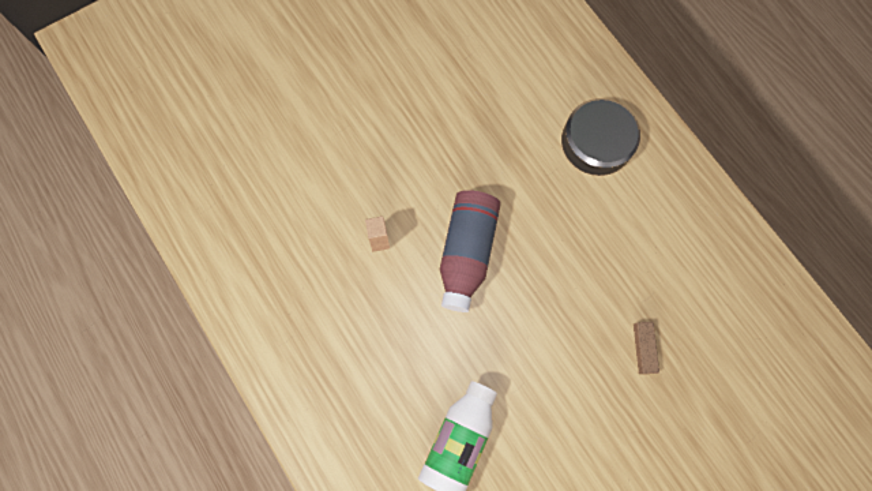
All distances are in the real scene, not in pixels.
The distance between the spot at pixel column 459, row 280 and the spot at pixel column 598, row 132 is 0.23m.
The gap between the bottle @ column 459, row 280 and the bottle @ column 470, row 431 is 0.07m.
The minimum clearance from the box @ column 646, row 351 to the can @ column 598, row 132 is 0.17m.
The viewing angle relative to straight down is 15 degrees.
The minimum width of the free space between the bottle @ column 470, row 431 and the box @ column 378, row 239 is 0.17m.
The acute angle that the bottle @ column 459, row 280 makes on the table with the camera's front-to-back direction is 8 degrees.
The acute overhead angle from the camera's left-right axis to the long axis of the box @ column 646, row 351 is 88 degrees.
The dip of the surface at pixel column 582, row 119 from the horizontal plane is 1 degree.
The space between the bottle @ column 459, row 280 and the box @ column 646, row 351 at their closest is 0.17m.
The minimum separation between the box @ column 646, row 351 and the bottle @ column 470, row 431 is 0.16m.
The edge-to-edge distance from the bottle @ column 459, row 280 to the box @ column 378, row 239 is 0.06m.
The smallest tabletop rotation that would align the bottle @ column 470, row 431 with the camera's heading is 21 degrees.
